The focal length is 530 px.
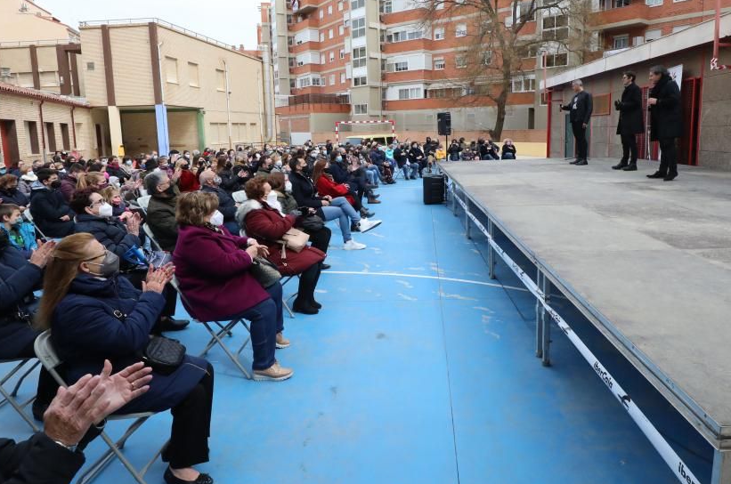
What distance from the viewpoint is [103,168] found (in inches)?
540

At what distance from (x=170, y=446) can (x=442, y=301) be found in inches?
129

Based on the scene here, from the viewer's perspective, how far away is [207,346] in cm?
412

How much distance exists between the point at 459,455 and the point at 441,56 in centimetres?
4289

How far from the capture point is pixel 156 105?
101 ft

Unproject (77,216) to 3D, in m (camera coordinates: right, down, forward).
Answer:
(-2.72, -0.26, 5.18)

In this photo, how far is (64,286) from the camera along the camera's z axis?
2.71 m

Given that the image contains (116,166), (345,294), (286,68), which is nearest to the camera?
(345,294)

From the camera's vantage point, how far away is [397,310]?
17.6 ft

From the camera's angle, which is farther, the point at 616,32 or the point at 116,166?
the point at 616,32

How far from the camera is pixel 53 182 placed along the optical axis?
7.64 metres

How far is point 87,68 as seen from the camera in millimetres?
29684

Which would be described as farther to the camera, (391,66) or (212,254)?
(391,66)

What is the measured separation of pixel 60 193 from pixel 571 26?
31615 millimetres

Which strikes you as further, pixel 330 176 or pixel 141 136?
pixel 141 136

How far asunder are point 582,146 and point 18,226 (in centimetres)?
994

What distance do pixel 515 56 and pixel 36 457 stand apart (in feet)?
104

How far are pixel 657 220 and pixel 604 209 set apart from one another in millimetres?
683

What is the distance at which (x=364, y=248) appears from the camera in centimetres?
838

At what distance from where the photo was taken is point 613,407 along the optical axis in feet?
10.8

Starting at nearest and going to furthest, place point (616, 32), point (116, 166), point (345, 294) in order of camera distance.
point (345, 294)
point (116, 166)
point (616, 32)

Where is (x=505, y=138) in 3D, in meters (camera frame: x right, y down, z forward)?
(9.96, -7.38, 36.31)

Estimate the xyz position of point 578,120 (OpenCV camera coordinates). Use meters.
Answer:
(4.16, -2.37, 9.87)
